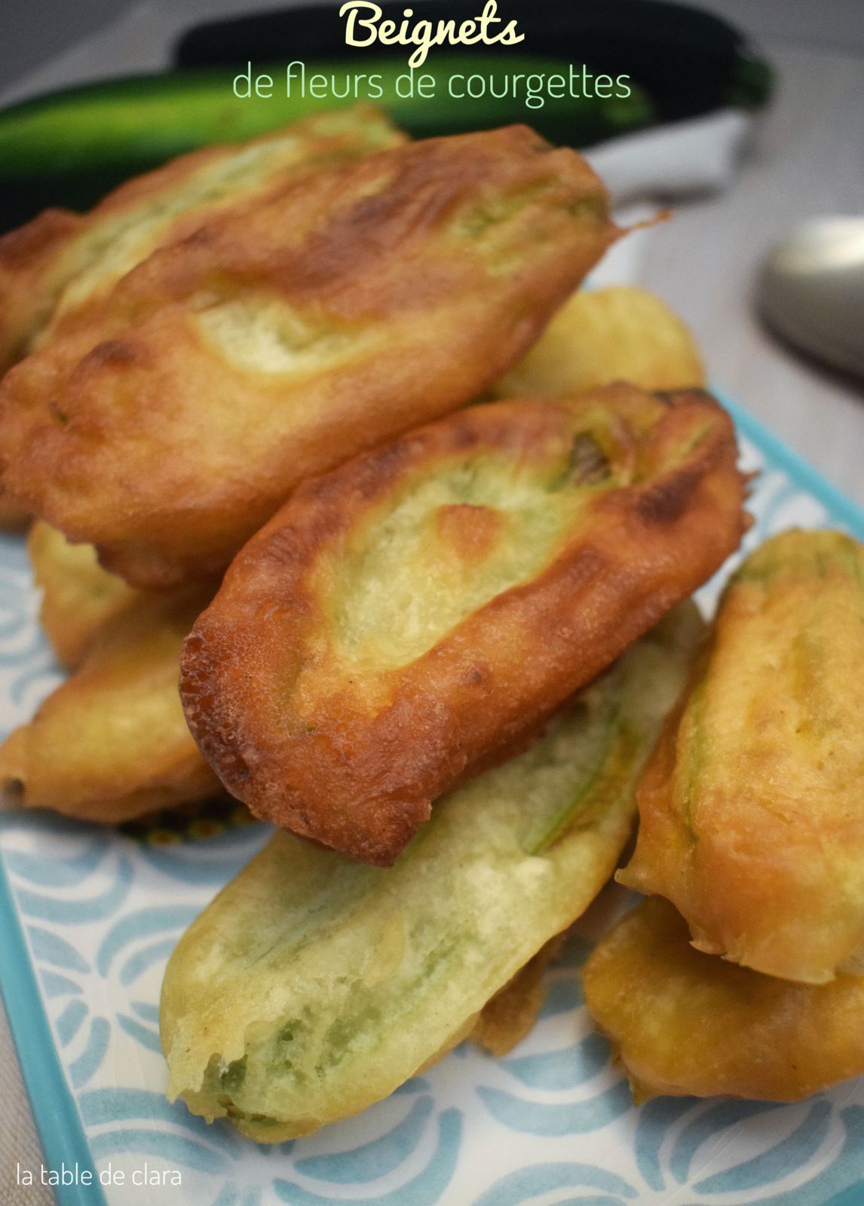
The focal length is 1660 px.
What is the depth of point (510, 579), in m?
0.248
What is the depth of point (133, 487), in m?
0.255
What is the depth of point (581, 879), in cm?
24.1
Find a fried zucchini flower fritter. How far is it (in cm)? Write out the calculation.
Position in the image: (453, 602)
Edges: (211, 761), (723, 414)
Apparent span = √((723 - 211)² + (761 - 414)²) = 619 px
True span ≈ 9.0 cm
Depth = focal length × true span / apparent span = 1660 × 9.0 / 619 = 24.1 cm
